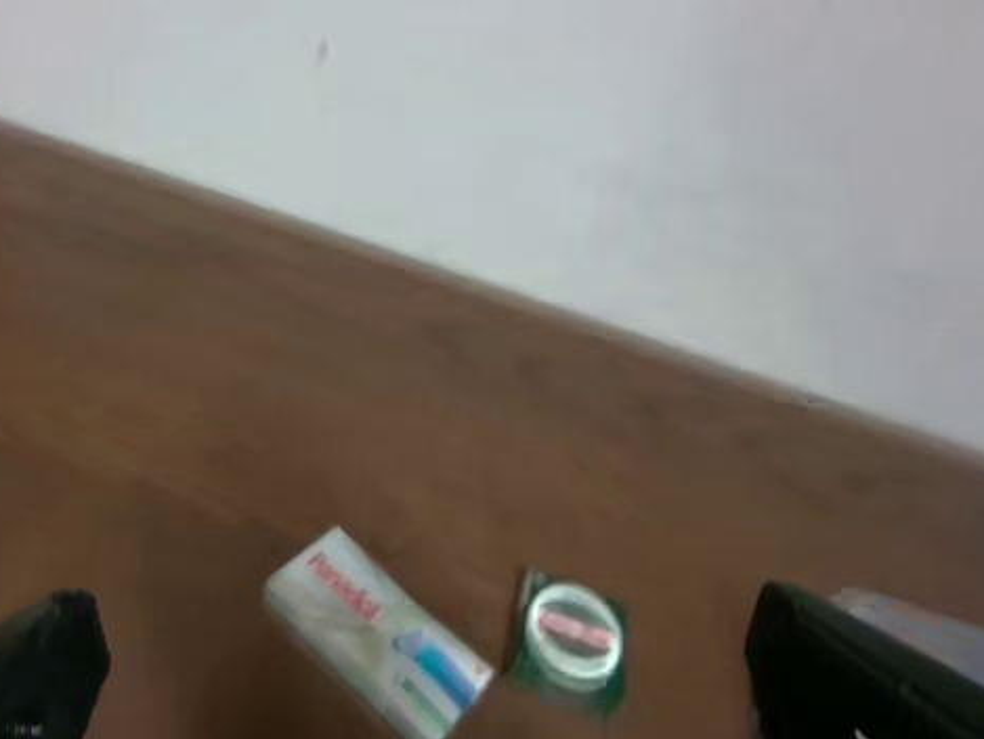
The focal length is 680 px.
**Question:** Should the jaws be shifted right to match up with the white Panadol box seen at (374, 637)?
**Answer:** no

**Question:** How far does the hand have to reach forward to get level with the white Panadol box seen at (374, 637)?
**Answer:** approx. 18.8 centimetres

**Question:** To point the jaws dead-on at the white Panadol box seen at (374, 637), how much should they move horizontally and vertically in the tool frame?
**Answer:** 1.8 centimetres left; 20.4 centimetres down

